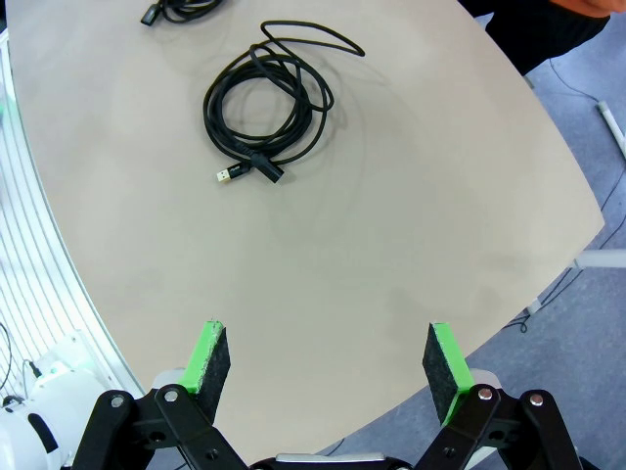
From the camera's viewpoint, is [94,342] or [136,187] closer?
[136,187]

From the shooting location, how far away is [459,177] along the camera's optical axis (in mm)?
364

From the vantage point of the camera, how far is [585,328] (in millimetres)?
1229

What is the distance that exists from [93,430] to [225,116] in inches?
14.00

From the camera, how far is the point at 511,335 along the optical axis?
1238mm

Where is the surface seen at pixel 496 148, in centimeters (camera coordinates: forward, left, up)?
(36.4, -21.1, 11.1)

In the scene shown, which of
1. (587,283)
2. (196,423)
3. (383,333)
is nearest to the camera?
(196,423)

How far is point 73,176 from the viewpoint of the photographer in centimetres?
36.7

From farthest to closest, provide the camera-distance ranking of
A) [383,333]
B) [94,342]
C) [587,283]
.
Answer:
[587,283] > [94,342] > [383,333]

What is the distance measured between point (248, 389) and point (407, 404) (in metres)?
1.098

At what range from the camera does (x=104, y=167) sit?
36.7cm

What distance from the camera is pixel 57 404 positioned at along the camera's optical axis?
388 mm

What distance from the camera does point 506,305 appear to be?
35.9cm

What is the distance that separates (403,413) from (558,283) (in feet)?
2.767

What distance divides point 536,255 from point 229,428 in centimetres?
40.5

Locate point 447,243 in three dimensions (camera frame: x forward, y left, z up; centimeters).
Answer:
(36.2, -14.3, 0.1)

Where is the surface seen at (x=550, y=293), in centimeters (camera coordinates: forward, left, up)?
(124.1, -98.3, -20.2)

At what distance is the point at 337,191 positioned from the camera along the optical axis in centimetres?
36.4

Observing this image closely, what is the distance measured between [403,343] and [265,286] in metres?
0.157

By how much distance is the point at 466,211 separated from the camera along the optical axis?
1.189ft

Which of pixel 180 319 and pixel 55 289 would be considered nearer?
pixel 180 319

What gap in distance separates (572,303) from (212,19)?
1.609 meters

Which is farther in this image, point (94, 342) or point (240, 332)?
point (94, 342)
